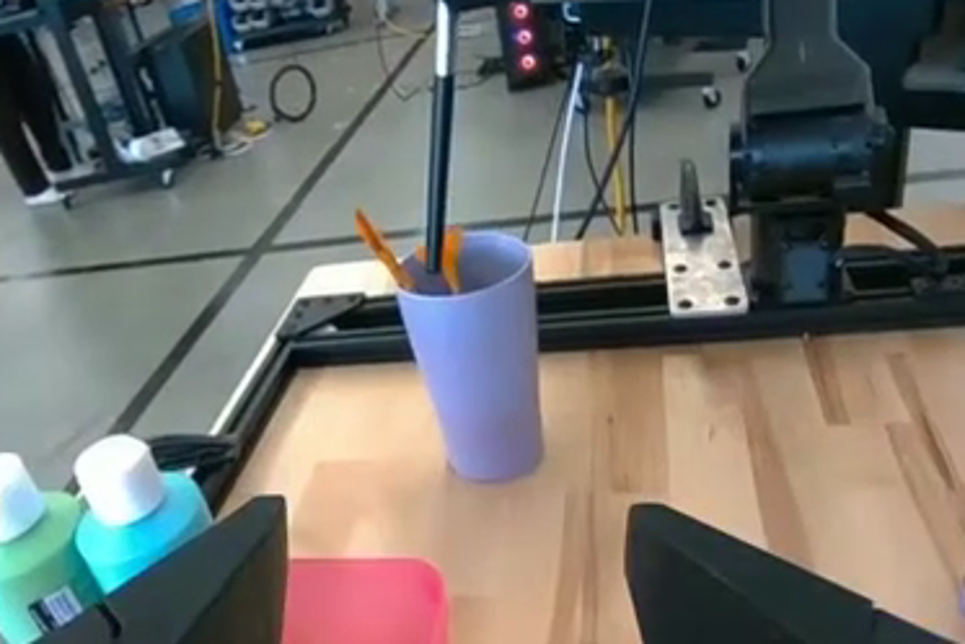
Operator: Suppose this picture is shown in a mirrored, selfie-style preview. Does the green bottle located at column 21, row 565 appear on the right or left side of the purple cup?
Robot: right
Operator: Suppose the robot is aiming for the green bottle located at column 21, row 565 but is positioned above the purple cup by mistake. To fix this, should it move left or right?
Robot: left
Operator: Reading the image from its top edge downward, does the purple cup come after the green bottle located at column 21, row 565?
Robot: no
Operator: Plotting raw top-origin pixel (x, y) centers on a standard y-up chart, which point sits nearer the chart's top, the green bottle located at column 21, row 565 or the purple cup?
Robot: the green bottle
